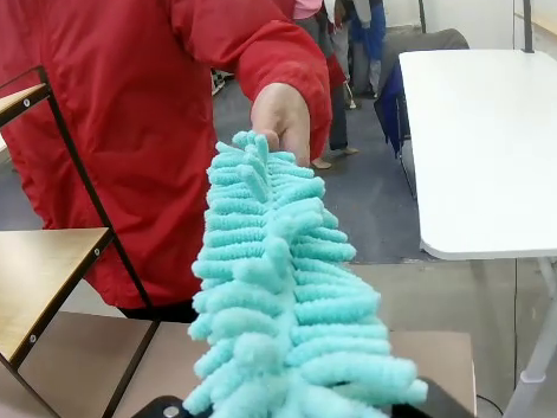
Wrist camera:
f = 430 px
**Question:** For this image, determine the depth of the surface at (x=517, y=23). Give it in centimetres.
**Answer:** around 227.4 cm

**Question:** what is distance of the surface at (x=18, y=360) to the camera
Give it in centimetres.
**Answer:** around 31.4 cm

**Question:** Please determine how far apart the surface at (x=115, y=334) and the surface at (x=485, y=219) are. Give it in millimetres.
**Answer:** around 571 mm

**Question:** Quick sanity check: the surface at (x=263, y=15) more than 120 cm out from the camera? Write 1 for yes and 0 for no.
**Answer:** 0

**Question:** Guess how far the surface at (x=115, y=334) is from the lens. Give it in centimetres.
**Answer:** around 54.5 cm

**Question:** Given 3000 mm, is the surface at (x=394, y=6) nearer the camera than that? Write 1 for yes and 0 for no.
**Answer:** 0

